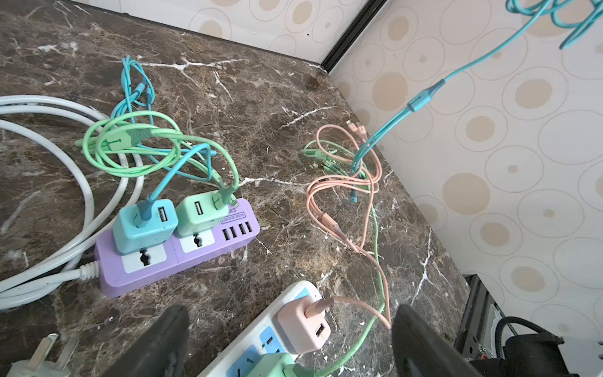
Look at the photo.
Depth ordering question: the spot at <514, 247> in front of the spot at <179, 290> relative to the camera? no
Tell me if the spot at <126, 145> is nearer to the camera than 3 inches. no
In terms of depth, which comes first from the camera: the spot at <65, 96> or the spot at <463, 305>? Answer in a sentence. Of the spot at <65, 96> and the spot at <463, 305>, the one in front from the camera's view is the spot at <65, 96>.
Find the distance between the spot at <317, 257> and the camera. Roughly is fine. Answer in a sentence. The range from the camera to the spot at <317, 257> is 15 inches.
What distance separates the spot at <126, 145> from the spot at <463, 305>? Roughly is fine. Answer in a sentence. Taking depth into account, the spot at <126, 145> and the spot at <463, 305> are 27 inches apart.
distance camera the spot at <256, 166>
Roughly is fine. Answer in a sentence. The camera sees the spot at <256, 166> at a depth of 16 inches.
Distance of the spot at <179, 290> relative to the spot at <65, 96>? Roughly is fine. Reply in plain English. Straight-line distance, the spot at <65, 96> to the spot at <179, 290>: 10 inches.
